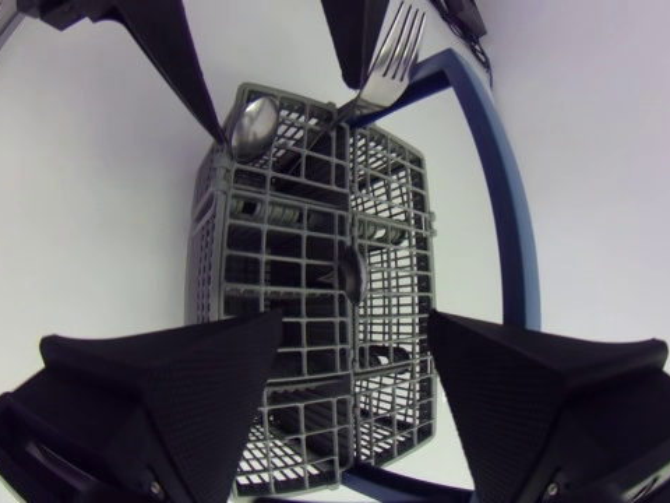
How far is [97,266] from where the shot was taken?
188mm

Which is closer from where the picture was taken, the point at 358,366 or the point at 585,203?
the point at 358,366

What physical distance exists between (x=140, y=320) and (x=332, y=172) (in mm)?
177

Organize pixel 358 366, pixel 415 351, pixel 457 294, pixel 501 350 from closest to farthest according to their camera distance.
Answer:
pixel 501 350
pixel 358 366
pixel 415 351
pixel 457 294

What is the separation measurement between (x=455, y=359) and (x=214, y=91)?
0.977 feet

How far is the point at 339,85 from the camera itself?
0.36 metres

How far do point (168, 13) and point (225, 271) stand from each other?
4.19 inches

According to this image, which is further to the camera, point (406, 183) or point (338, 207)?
point (406, 183)

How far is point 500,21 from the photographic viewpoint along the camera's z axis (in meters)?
0.68

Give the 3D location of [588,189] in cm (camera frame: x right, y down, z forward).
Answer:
(50.1, -11.8, 47.4)

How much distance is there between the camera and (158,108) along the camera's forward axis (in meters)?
0.23

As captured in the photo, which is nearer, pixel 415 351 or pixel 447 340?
pixel 447 340

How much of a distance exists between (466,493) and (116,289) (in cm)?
24.7

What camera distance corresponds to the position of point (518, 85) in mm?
629

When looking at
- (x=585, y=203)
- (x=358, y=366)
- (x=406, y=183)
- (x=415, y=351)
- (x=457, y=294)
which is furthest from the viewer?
(x=585, y=203)

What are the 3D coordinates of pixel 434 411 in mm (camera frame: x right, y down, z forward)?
(66, 111, 191)

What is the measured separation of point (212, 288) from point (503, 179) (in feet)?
0.41

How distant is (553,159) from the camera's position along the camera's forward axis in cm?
54.7

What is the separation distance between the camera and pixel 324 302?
0.532 feet

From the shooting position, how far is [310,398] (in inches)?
5.77

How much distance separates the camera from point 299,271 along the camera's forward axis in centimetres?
15.8

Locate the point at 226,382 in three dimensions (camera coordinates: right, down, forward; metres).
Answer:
(-0.028, 0.033, 0.073)

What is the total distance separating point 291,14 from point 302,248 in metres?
0.35
